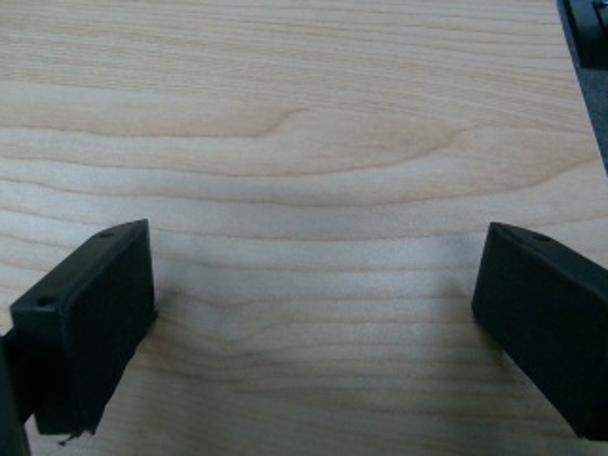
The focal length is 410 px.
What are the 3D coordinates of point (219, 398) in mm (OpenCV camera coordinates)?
(-19, 38, 92)

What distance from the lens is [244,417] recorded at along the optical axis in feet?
0.297

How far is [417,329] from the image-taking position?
103 mm

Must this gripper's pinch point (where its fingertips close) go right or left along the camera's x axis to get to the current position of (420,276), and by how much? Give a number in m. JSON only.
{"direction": "right", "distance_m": 0.030}

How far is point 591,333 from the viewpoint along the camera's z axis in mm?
65

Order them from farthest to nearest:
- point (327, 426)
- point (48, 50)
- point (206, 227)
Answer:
point (48, 50), point (206, 227), point (327, 426)

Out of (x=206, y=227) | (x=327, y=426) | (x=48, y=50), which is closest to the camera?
(x=327, y=426)

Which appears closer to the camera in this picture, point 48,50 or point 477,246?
point 477,246

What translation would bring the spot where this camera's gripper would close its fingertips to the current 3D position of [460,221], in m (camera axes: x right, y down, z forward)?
(0.043, -0.008, 0.005)

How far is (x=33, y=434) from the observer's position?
76 millimetres

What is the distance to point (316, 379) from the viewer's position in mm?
95

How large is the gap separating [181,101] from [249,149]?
30 mm

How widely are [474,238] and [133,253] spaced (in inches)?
3.43

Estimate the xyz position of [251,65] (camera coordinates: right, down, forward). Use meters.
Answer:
(-0.018, -0.056, 0.141)

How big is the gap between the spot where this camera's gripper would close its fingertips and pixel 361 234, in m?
0.016

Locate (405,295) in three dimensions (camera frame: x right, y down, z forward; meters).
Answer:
(0.025, 0.017, 0.106)

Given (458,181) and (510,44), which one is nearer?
(458,181)

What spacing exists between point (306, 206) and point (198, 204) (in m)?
0.030

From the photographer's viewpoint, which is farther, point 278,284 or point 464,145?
point 464,145

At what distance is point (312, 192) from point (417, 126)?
4.2 cm

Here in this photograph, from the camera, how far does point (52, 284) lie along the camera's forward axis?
62mm

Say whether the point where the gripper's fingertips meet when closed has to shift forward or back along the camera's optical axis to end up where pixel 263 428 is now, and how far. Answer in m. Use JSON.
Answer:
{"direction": "back", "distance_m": 0.023}

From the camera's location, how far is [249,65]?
0.141 meters

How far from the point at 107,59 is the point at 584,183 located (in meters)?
0.157

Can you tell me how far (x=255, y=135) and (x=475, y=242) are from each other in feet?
0.230

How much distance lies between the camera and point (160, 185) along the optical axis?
0.383 ft

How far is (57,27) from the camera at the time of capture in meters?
0.146
